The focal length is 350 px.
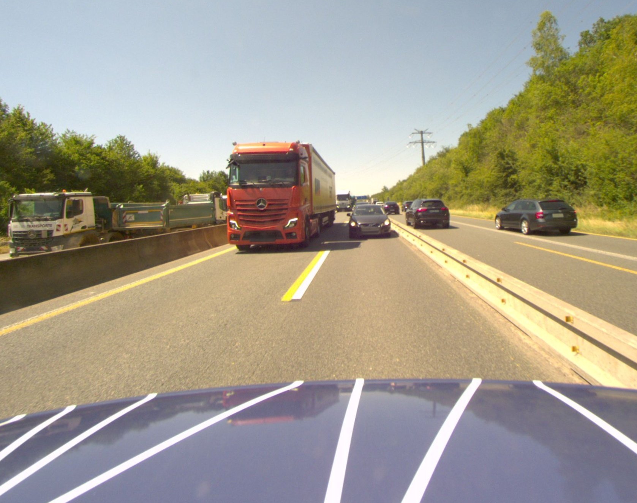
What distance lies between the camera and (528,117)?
117ft

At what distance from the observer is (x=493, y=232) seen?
15.6 m

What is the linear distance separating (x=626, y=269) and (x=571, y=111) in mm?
23314

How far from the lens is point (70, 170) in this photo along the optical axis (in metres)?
49.2

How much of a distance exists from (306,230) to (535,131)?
28.1 meters

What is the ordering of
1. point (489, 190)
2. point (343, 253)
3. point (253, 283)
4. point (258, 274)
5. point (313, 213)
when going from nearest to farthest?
point (253, 283) < point (258, 274) < point (343, 253) < point (313, 213) < point (489, 190)

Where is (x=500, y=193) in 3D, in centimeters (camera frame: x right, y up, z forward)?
(1565, 495, 2746)

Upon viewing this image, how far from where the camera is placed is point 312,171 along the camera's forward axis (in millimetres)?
14108

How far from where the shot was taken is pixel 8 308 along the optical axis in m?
6.57

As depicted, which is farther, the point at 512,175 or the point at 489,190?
the point at 489,190

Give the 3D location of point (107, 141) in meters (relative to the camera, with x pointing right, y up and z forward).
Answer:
(-28.58, 15.45, 49.82)

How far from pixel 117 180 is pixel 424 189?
5201 cm

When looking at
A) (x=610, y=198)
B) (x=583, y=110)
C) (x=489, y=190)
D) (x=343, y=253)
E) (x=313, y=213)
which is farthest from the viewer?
(x=489, y=190)

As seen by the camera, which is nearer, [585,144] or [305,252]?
[305,252]

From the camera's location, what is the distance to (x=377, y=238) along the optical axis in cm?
1531

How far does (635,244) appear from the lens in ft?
32.8

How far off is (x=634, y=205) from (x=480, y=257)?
1093cm

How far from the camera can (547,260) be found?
8297 mm

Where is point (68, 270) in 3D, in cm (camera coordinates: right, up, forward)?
(-500, -31, 784)

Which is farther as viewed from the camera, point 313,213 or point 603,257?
point 313,213

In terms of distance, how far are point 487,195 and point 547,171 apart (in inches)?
452

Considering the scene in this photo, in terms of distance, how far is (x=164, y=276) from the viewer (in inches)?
368

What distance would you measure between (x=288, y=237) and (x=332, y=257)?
1.67 metres
